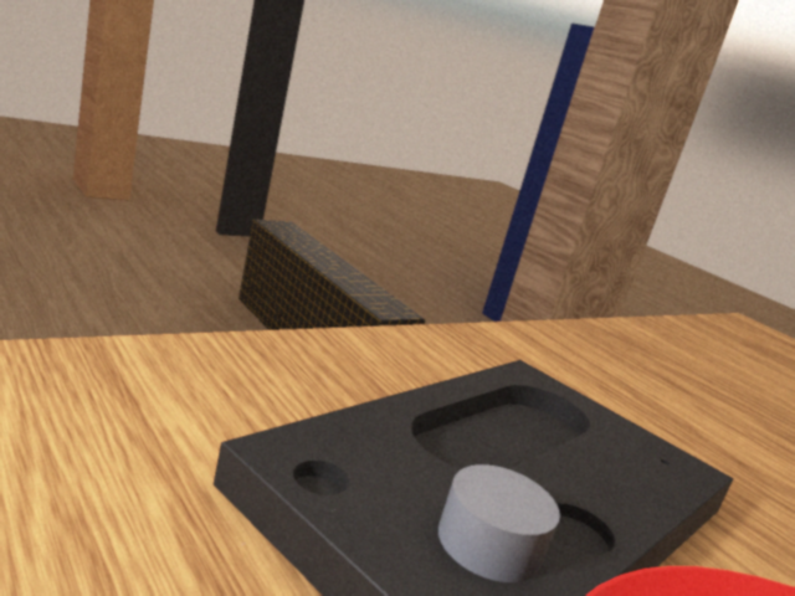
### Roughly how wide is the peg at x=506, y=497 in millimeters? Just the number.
37

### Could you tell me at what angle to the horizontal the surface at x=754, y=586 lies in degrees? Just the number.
52

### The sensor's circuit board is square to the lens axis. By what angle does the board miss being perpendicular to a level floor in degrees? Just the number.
19

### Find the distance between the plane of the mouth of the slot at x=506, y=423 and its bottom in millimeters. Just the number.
12

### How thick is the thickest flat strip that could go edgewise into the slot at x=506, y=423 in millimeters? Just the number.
47

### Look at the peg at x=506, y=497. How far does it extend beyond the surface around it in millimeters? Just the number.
19

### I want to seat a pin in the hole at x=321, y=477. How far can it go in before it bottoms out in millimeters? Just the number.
7

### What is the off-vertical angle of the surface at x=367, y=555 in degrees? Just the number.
90

